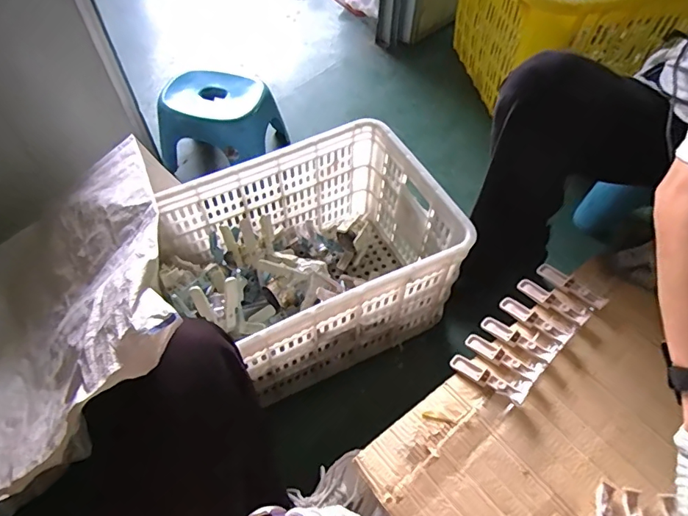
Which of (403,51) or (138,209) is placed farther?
(403,51)

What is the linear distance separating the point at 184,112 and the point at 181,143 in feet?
0.367

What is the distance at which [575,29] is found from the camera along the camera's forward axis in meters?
1.043

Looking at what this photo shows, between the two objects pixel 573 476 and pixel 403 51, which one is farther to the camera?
pixel 403 51

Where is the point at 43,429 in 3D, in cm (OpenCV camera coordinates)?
(-35.1, 20.1, 53.4)

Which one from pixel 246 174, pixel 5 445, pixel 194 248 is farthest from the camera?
pixel 194 248

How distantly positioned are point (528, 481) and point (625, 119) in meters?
0.543

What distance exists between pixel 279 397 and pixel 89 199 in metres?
0.492

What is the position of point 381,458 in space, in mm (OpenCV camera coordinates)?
(44, 247, 596)

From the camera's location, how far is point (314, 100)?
1372 millimetres

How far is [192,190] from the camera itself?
2.835 feet

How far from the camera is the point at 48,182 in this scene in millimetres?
941

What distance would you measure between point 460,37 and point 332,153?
0.742 m

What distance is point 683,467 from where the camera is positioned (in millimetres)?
492

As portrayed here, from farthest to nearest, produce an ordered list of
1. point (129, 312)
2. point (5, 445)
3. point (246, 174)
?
point (246, 174)
point (5, 445)
point (129, 312)

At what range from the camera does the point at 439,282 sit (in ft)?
2.838

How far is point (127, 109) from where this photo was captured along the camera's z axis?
984 millimetres

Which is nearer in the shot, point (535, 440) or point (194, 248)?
point (535, 440)

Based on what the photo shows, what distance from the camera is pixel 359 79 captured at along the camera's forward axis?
4.806 feet

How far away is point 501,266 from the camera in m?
0.920

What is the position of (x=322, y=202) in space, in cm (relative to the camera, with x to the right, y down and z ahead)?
(-5.0, -12.3, 106.8)

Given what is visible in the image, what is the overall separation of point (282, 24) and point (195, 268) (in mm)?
1011

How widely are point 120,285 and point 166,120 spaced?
73.3 centimetres
